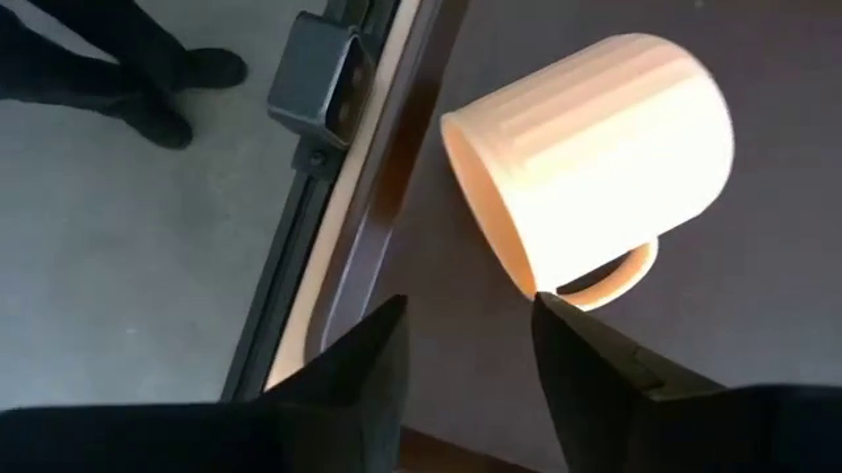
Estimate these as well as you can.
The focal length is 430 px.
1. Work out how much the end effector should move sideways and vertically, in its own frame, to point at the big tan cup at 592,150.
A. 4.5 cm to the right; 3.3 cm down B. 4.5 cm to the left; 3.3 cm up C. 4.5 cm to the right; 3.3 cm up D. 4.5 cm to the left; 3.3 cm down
C
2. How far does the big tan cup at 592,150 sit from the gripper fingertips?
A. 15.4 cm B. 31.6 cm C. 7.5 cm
C
